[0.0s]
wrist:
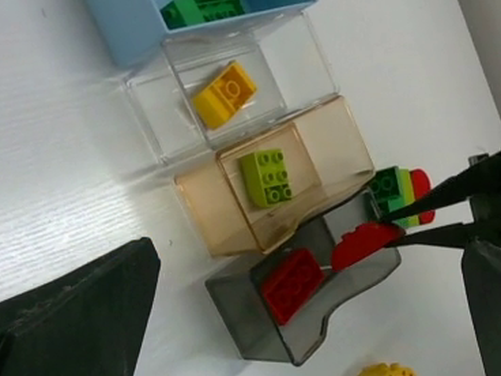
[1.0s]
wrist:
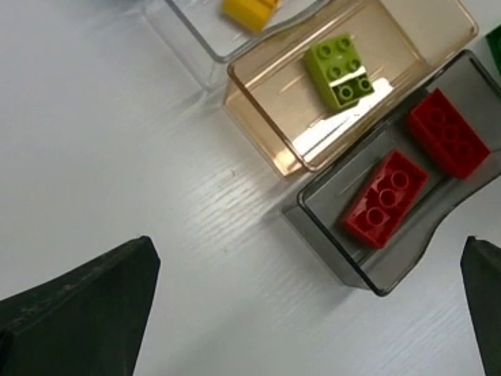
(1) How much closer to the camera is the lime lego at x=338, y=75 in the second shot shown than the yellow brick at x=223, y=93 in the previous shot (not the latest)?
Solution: 0.068 meters.
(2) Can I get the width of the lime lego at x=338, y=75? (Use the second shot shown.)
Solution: About 0.036 meters.
